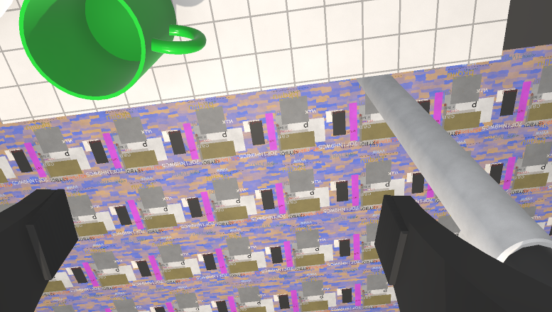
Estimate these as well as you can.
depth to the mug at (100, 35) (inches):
14.5
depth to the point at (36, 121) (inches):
52.7
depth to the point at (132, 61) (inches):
15.0
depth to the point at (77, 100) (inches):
15.9
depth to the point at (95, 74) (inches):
12.9
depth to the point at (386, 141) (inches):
55.5
